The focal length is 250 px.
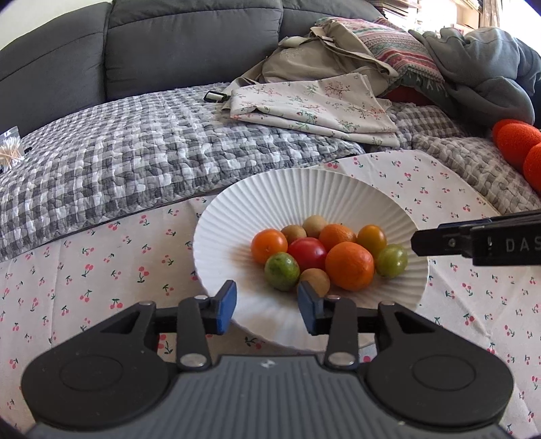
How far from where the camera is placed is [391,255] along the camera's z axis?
192 millimetres

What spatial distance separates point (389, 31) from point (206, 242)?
2.547 feet

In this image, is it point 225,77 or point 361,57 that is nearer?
point 361,57

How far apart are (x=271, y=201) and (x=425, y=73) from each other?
56.8 centimetres

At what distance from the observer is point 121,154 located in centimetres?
30.0

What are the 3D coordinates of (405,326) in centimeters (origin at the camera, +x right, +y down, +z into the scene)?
(5.1, 3.7, 7.8)

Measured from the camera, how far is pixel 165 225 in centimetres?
27.8

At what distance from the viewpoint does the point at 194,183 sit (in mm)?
309

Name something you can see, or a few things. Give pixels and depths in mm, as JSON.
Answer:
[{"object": "white ribbed bowl", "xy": [304, 199], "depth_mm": 283}, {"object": "green fruit", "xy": [281, 271], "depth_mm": 192}, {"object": "grey checked quilt", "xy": [135, 162], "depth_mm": 296}]

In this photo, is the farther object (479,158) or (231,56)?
(231,56)

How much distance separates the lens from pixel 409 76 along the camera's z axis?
0.478 m

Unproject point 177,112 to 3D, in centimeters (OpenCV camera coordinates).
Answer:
(-17.3, -22.0, 42.8)

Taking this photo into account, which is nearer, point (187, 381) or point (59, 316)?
point (187, 381)

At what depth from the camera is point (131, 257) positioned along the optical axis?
0.241m

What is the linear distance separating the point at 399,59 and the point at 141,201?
62.9 centimetres

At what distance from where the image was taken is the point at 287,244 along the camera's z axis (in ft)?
0.766

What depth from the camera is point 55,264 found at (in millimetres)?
228

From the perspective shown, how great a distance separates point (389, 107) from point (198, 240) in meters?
0.527
